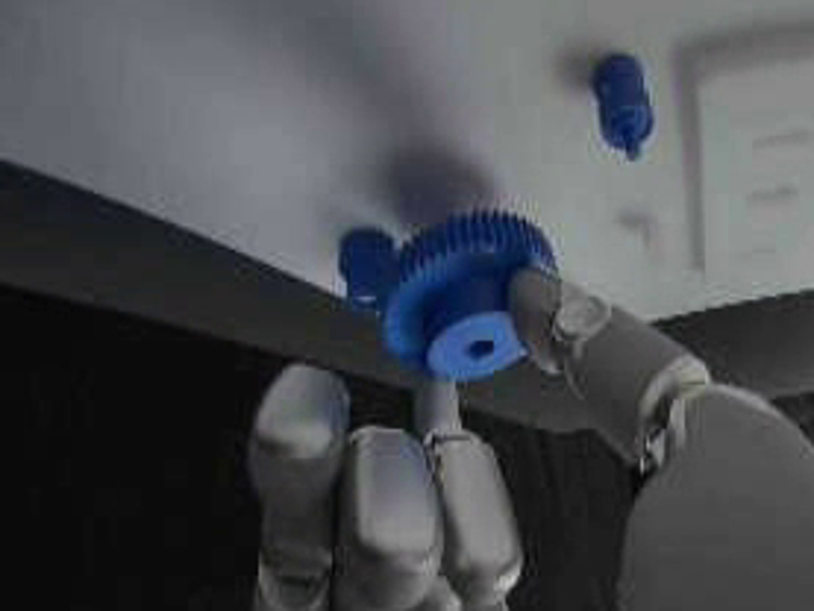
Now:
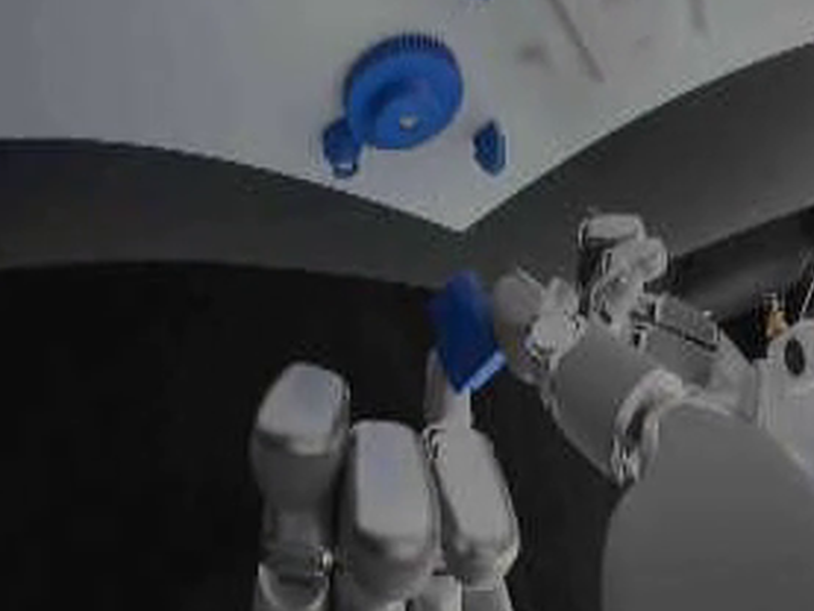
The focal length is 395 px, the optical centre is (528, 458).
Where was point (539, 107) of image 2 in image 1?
[619, 277]
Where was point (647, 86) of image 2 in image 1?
[742, 284]
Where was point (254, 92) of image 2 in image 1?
[252, 163]
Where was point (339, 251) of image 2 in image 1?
[343, 352]
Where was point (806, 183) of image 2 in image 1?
out of view
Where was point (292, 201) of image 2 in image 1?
[294, 295]
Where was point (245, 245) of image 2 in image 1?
[231, 322]
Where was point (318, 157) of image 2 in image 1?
[332, 268]
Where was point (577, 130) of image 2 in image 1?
[649, 307]
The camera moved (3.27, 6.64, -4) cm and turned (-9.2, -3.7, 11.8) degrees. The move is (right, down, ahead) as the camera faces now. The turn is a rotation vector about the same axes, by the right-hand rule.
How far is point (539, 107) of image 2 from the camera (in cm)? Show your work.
In image 1: (619, 277)
Lens distortion: too large to triangulate
Depth by eye ≈ 21.6 cm
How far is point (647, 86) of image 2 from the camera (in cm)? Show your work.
In image 1: (742, 284)
Lens distortion: too large to triangulate
Depth by eye ≈ 21.6 cm
